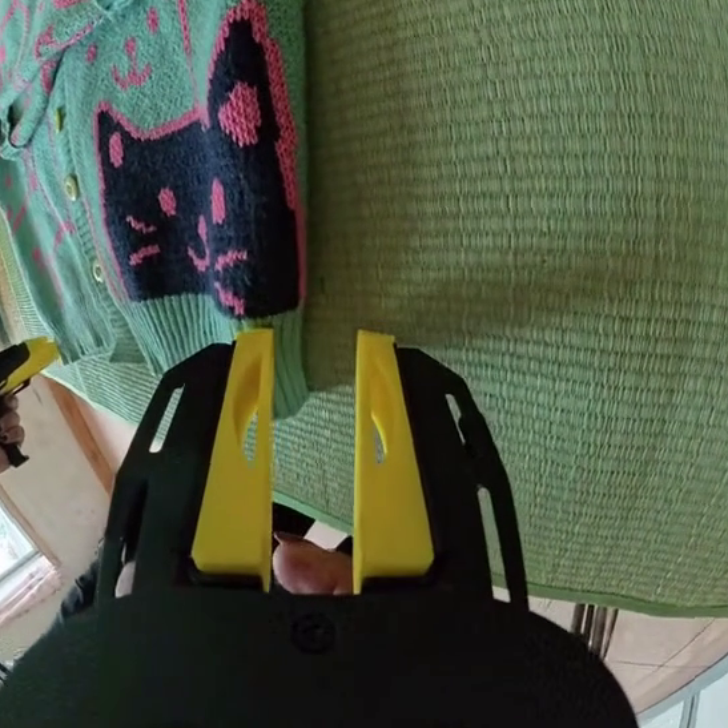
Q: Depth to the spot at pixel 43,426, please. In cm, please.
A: I'd say 229.0 cm.
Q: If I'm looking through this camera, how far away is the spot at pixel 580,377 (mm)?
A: Roughly 123 mm.
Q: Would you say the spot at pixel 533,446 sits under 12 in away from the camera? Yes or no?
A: yes
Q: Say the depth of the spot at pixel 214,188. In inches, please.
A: The camera is 5.1 in from the spot at pixel 214,188.
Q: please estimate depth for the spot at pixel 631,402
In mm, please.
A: The camera is 117 mm from the spot at pixel 631,402.
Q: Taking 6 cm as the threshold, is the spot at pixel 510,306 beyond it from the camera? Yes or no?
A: yes
